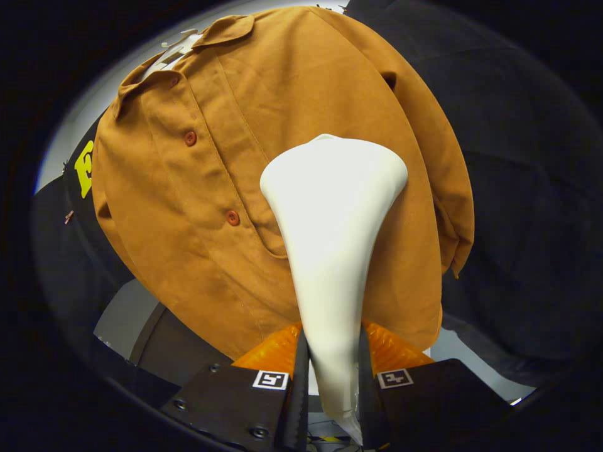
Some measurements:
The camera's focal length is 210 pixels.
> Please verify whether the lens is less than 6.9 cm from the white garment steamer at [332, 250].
no
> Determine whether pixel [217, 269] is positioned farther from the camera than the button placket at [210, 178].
yes
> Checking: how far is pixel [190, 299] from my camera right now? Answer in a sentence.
Pixel [190, 299] has a depth from the camera of 22.5 cm.
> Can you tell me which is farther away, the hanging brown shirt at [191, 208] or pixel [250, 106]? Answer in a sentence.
Ranking the hanging brown shirt at [191, 208] and pixel [250, 106] by depth, the farther comes out as the hanging brown shirt at [191, 208].
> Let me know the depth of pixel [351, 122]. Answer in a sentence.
The distance from the camera to pixel [351, 122] is 14.0 cm.
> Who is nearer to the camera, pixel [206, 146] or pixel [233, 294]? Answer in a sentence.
Out of pixel [206, 146] and pixel [233, 294], closest to the camera is pixel [206, 146].
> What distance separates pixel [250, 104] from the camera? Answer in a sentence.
Looking through the camera, pixel [250, 104] is about 14.3 cm away.
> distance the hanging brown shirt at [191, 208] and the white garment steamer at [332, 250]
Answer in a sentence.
The actual distance between the hanging brown shirt at [191, 208] and the white garment steamer at [332, 250] is close to 15.4 cm.
